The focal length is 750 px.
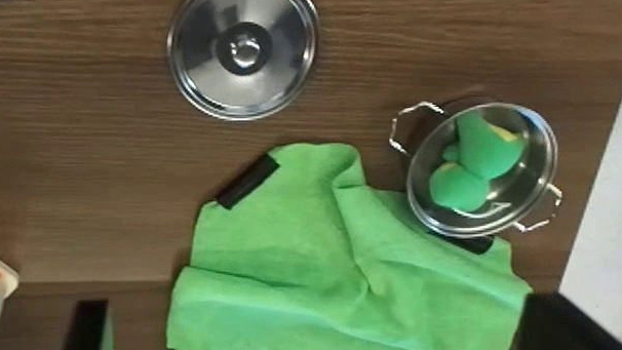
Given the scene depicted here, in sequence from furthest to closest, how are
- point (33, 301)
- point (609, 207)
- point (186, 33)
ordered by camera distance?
point (609, 207)
point (33, 301)
point (186, 33)

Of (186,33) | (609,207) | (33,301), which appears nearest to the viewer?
(186,33)

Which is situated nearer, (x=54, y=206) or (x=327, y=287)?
(x=54, y=206)

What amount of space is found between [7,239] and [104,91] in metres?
0.135

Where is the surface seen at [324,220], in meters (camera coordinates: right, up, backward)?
(0.009, -0.034, -0.564)

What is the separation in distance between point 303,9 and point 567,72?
190 millimetres

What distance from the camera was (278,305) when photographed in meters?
0.571

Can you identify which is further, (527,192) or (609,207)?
(609,207)

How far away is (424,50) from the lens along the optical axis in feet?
1.728

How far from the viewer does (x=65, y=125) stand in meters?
0.497

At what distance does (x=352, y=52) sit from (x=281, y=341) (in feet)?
0.769

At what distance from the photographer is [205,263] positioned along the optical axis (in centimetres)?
55.9

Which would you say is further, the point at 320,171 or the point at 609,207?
the point at 609,207

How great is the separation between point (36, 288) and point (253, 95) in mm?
220

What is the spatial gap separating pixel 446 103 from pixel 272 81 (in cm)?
12.4

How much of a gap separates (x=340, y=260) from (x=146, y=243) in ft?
0.484

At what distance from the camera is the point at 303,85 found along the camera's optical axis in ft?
1.702

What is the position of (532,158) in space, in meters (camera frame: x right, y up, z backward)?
(0.153, 0.010, -0.567)

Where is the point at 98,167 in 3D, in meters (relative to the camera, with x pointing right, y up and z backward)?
(-0.149, 0.006, -0.514)

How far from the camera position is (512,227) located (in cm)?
59.1

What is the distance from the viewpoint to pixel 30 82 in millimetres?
480

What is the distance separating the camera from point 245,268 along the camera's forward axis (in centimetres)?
56.8

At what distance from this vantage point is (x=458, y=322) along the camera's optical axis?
2.048ft
